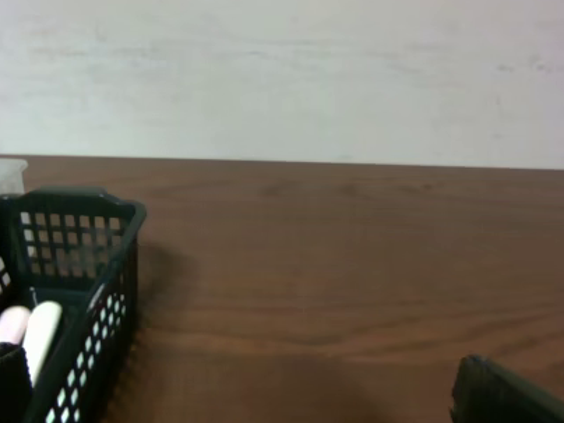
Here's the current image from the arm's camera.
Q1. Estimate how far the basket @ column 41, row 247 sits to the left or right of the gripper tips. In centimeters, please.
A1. Left 16.0 centimeters.

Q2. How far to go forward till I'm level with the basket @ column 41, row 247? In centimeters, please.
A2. Approx. 24.9 centimeters.

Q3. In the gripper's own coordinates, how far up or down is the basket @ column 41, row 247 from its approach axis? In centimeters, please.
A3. Down 10.0 centimeters.

